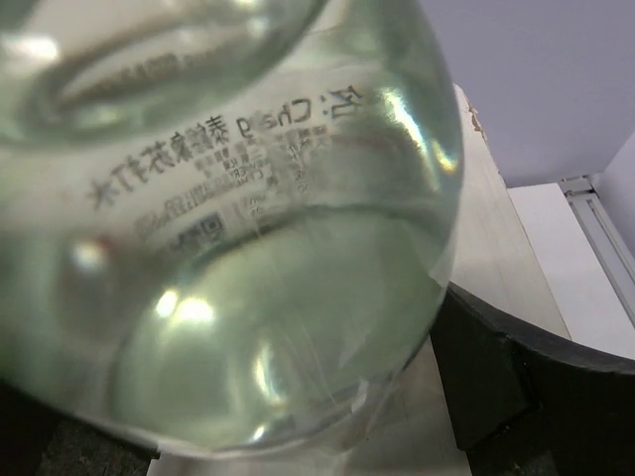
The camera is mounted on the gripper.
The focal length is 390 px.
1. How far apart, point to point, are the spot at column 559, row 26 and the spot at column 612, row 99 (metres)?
0.16 metres
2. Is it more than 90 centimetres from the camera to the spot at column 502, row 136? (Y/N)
N
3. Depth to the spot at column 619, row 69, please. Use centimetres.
Close to 44 centimetres.
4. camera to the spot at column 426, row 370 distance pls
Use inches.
That's 5 inches.
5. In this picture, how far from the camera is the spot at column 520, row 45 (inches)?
16 inches or so.
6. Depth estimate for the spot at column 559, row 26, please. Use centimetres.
Its depth is about 39 centimetres.
